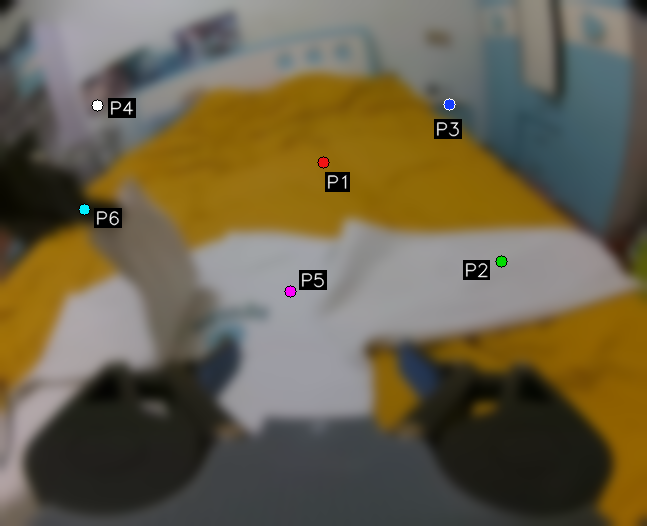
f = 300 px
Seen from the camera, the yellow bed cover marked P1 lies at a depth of 67.5 cm.
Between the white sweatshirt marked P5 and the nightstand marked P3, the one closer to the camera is the white sweatshirt.
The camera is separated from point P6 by 16.4 cm.
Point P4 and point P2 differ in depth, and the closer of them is point P2.
